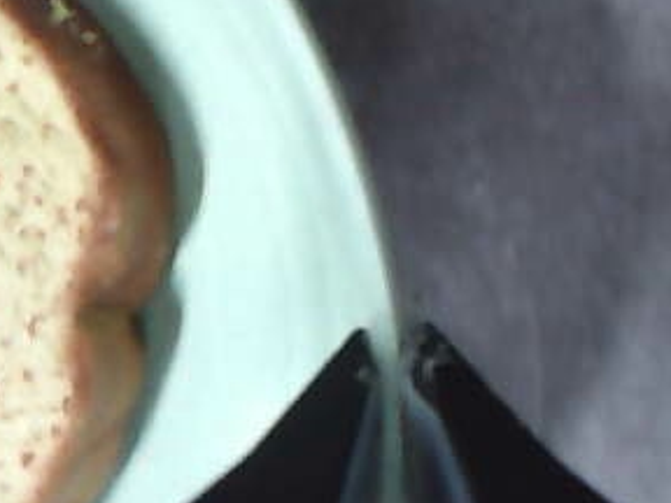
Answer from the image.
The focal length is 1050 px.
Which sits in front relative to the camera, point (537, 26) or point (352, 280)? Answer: Point (352, 280), it seems.
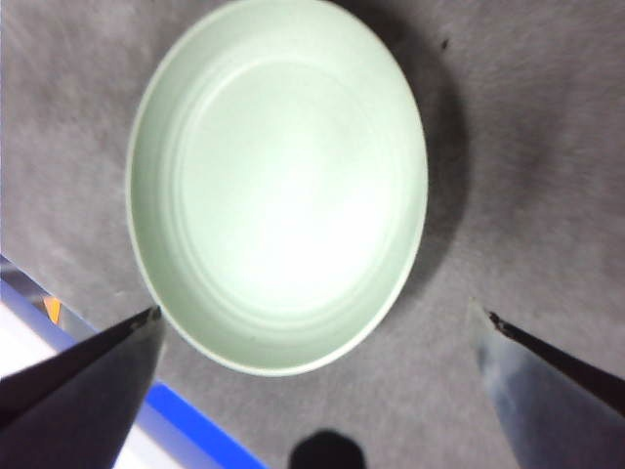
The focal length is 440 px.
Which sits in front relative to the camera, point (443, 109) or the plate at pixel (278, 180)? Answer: Point (443, 109), it seems.
